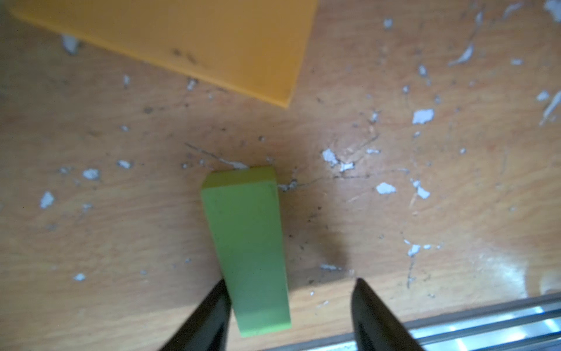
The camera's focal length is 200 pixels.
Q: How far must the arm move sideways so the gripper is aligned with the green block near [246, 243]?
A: 15 mm to the left
